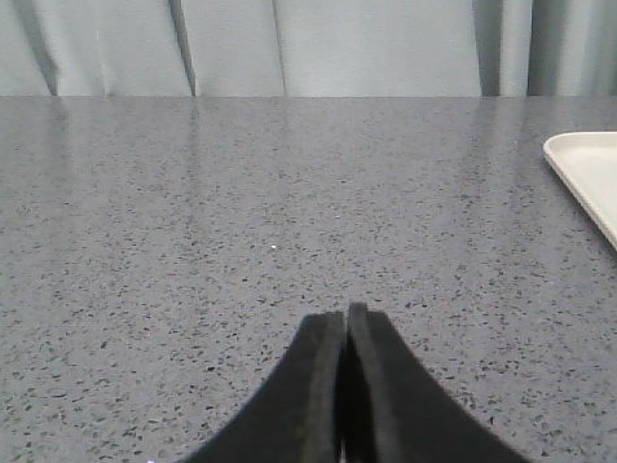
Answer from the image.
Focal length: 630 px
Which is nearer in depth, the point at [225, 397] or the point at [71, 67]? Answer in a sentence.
The point at [225, 397] is closer to the camera.

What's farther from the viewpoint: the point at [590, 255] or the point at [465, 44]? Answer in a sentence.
The point at [465, 44] is farther.

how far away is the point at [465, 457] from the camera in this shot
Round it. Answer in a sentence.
Its depth is about 7 centimetres.

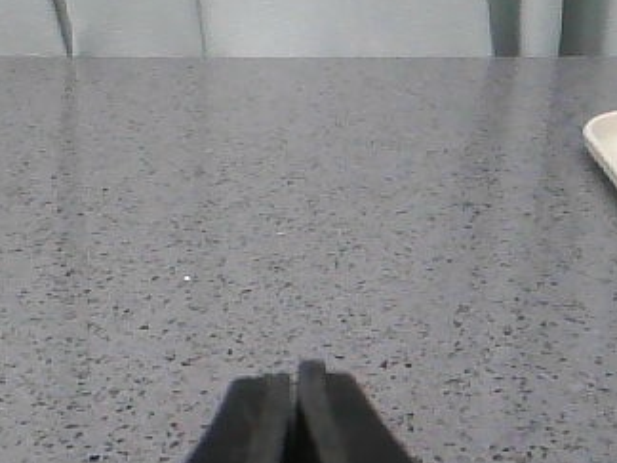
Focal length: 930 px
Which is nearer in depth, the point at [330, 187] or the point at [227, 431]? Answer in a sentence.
The point at [227, 431] is closer to the camera.

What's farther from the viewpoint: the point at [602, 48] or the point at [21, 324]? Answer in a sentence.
The point at [602, 48] is farther.

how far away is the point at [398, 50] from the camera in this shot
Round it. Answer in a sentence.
Its depth is about 61 centimetres.

